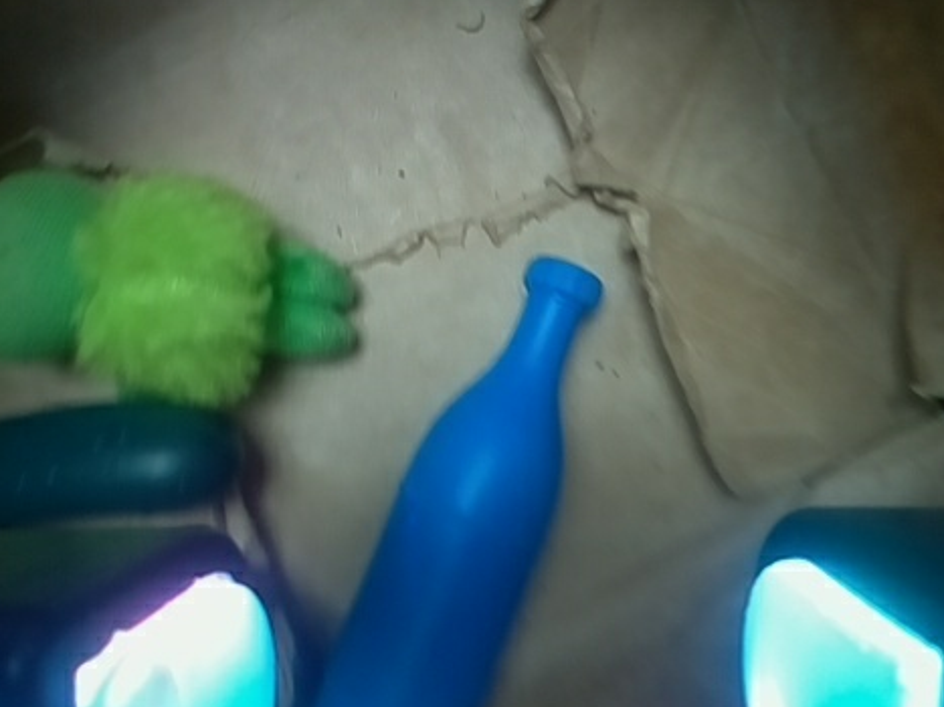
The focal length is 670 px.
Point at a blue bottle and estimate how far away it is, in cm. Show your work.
Location: (407, 683)
Edge pixels: (396, 501), (539, 553)
Apparent size = sqrt((539 - 396)^2 + (553 - 501)^2) = 152 px
Real size: about 3.0 cm
Distance from the camera = focal length * real size / apparent size = 670 * 3.0 / 152 = 13.2 cm
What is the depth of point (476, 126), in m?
0.154
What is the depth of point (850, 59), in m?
0.146
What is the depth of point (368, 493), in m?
0.152
